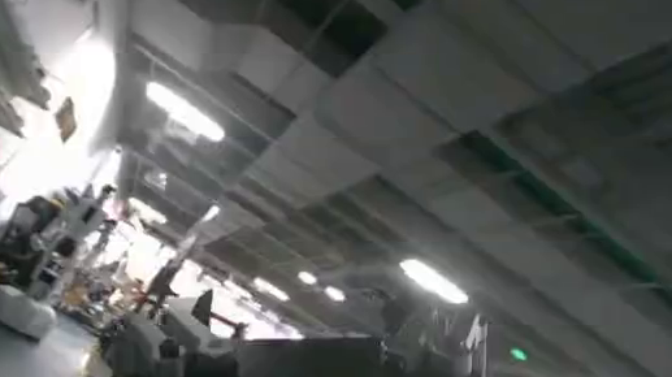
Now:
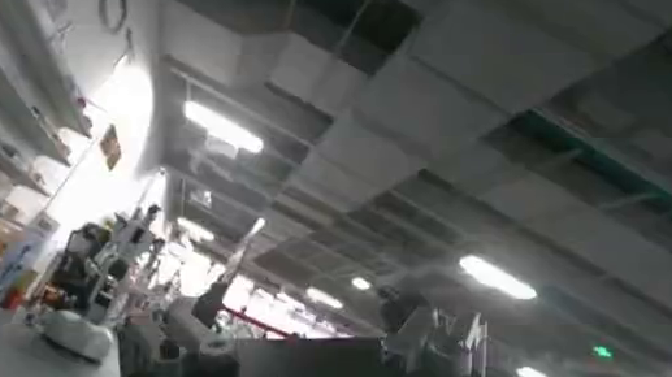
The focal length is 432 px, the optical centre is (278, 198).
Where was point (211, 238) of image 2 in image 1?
[162, 221]
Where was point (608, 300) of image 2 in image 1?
[529, 309]
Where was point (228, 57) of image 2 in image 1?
[196, 43]
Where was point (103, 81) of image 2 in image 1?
[64, 52]
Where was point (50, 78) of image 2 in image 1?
[9, 46]
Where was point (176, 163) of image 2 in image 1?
[132, 142]
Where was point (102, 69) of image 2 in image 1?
[64, 40]
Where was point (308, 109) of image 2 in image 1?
[271, 104]
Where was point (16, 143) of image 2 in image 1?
out of view
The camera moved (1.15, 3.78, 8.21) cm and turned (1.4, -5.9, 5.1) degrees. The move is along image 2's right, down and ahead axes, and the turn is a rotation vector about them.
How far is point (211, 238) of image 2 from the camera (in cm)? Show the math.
Match in image 1: (162, 221)
Lens distortion: small
With the camera's turn undone = (162, 221) rotated by (-1.4, 5.9, -5.1) degrees = (211, 239)
Parallax in y = 239 - 238 = 1 px, too small to triangulate
Depth by eye ≈ 1073.4 cm
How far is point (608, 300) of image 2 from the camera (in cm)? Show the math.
Match in image 1: (529, 309)
Lens distortion: small
With the camera's turn undone = (529, 309) rotated by (-1.4, 5.9, -5.1) degrees = (605, 302)
Parallax in x = 605 - 608 = -3 px, too small to triangulate
Depth by eye ≈ 552.7 cm
